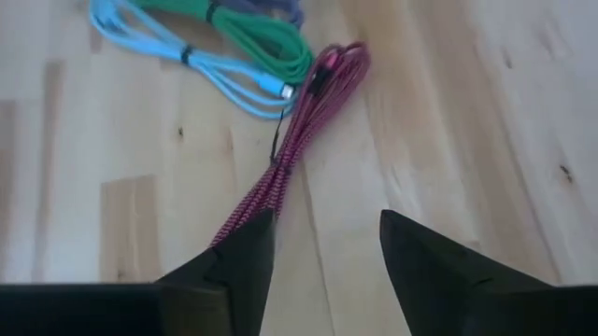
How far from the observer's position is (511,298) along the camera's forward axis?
49mm

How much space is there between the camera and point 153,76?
0.211 metres

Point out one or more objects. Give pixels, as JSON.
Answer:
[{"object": "red braided cable", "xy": [308, 121]}]

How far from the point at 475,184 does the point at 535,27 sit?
113mm

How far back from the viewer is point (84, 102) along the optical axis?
21.2 centimetres

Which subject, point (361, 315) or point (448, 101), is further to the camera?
point (448, 101)

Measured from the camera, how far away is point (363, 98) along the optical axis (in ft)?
0.630

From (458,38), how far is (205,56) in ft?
0.546

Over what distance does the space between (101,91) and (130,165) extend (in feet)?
0.203

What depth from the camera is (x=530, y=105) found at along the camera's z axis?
0.180 meters

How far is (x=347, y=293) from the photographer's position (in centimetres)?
16.6

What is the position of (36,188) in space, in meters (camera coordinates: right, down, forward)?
(-0.174, 0.012, 0.200)

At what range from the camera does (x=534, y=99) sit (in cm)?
18.1

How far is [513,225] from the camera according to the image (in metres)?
0.166

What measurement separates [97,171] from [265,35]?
5.52 inches

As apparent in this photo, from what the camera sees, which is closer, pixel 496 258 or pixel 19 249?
pixel 496 258

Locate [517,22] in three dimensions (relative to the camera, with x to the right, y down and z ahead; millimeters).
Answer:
(141, -95, 194)
